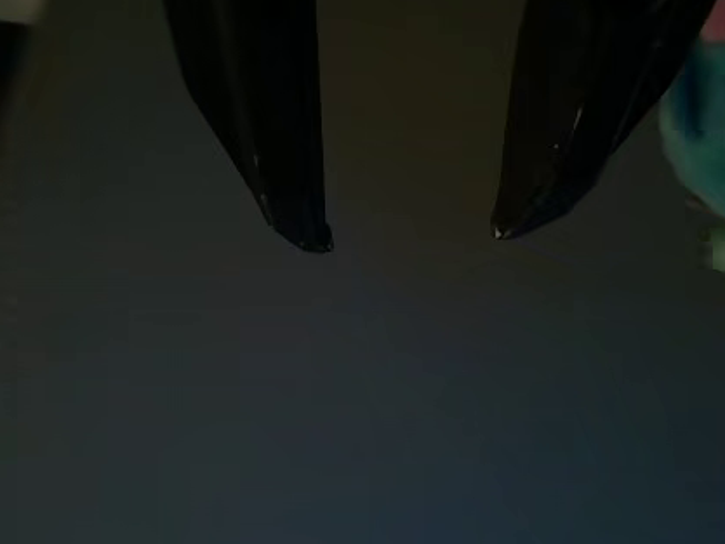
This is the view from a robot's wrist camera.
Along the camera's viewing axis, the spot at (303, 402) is 38.5 cm out.
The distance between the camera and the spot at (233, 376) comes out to 38.4 cm.
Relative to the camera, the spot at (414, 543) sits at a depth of 35.6 cm.
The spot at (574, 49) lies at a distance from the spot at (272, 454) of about 31.8 cm.
